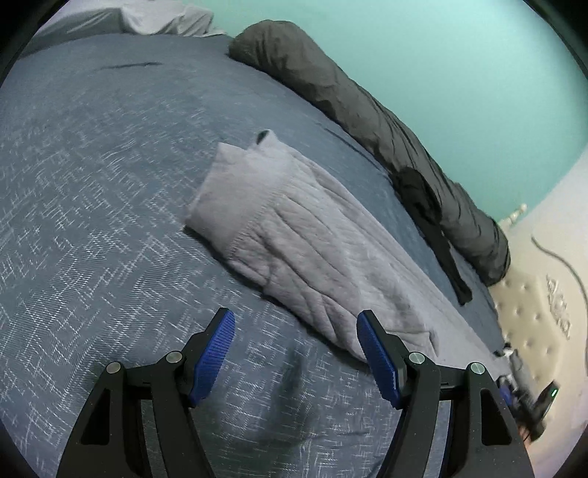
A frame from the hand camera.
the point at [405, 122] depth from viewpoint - 83.5 centimetres
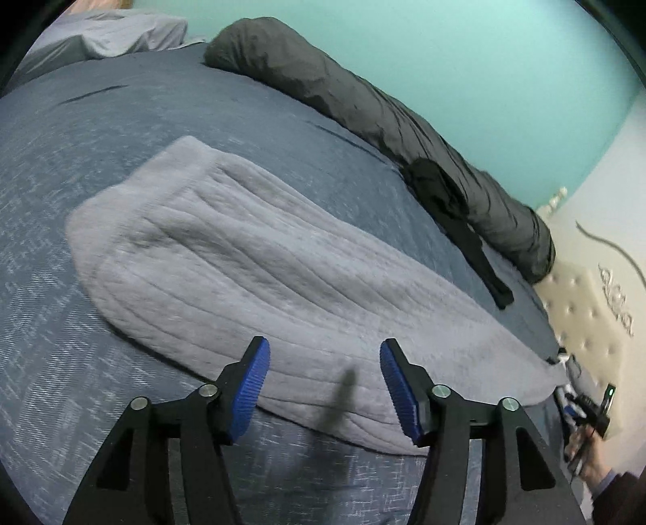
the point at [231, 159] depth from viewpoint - 18.5 centimetres
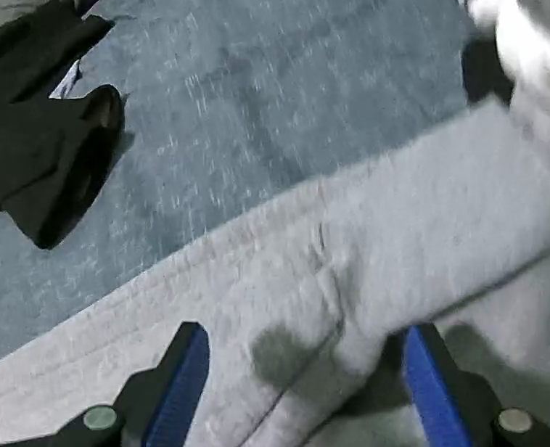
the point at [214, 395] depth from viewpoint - 15.6 centimetres
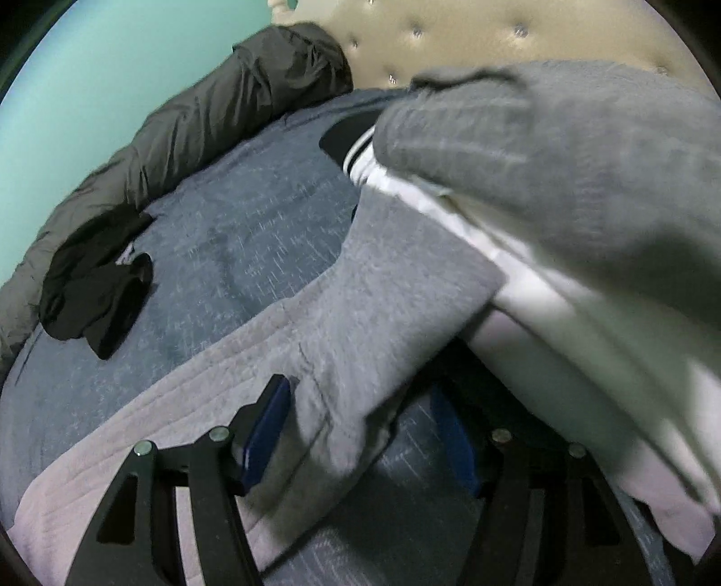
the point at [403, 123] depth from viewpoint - 8.4 centimetres
